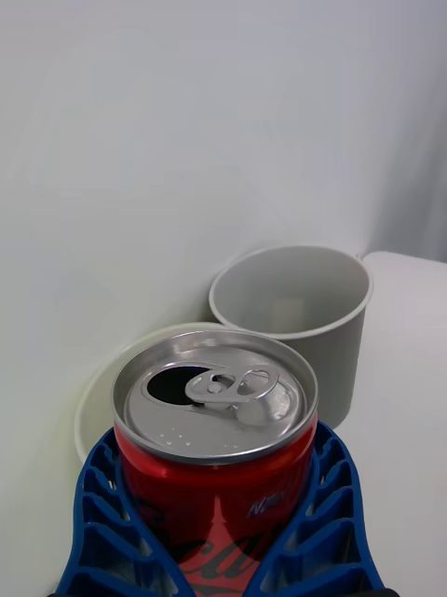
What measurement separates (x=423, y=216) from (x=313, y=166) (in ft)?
1.88

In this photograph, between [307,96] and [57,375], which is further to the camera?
[307,96]

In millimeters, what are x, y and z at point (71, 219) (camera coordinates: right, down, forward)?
(-150, -80, 362)

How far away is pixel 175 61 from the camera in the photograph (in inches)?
15.42

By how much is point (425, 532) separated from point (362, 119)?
646mm

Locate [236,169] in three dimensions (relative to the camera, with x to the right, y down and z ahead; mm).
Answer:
(19, -178, 495)

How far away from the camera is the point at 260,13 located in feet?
1.46

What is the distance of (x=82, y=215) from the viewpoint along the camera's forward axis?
369 millimetres

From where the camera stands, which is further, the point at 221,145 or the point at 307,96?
the point at 307,96

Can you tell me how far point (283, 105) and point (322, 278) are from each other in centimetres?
25.3

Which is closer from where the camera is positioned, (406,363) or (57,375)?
(57,375)

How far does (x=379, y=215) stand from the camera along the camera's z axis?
84.1cm

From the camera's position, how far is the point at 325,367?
44.6 cm

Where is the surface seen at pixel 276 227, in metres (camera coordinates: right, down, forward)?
(0.087, -0.118, 0.591)

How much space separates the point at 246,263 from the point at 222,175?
13.1 centimetres

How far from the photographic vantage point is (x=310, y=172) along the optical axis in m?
0.61

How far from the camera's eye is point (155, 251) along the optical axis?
1.451 ft

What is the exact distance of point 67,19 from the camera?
314 mm

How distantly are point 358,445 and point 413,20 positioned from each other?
0.76 meters

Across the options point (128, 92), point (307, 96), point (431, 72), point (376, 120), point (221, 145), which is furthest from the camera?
point (431, 72)

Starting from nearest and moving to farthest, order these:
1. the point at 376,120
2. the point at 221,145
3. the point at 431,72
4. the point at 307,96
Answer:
the point at 221,145 < the point at 307,96 < the point at 376,120 < the point at 431,72

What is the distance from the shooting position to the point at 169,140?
0.41 meters

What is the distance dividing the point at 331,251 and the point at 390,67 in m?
0.43
